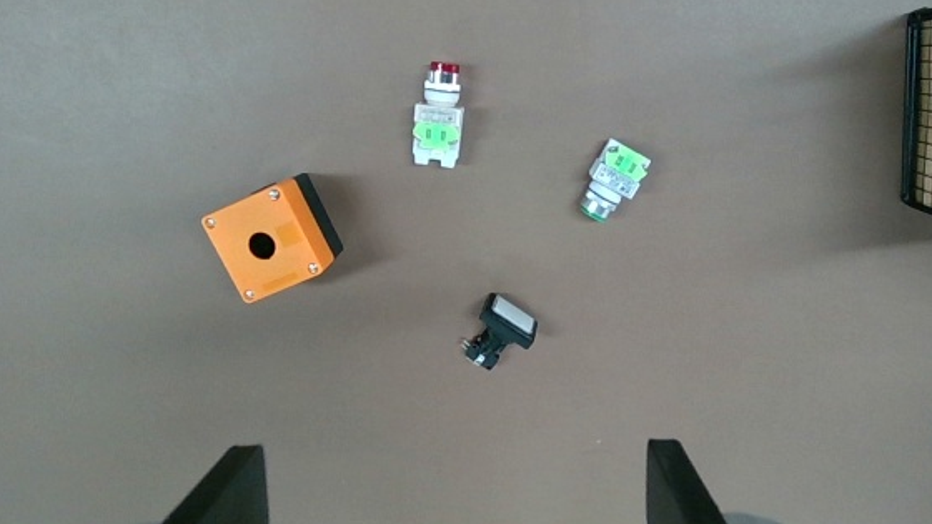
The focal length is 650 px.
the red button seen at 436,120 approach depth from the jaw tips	36 centimetres
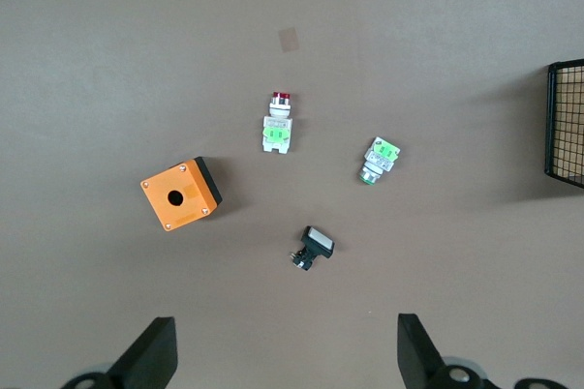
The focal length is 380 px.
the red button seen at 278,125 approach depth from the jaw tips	36 centimetres
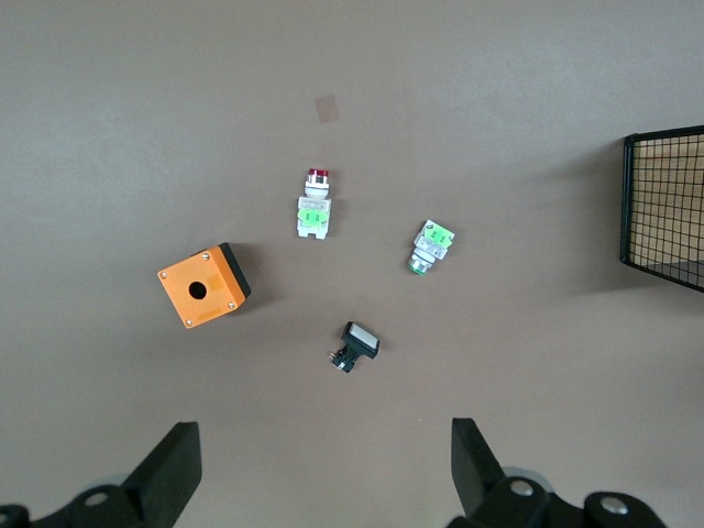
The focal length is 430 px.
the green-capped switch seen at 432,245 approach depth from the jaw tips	36 centimetres
